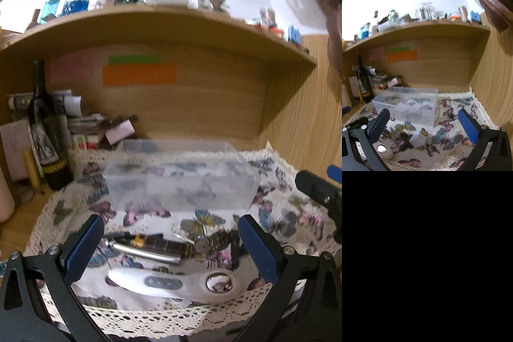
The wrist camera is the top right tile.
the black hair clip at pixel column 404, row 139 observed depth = 19.4 centimetres.
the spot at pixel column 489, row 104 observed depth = 23.9 centimetres.
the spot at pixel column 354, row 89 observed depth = 39.2 centimetres.
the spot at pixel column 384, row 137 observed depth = 20.1 centimetres.
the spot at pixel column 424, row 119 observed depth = 25.0 centimetres.
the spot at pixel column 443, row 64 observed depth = 45.5 centimetres.
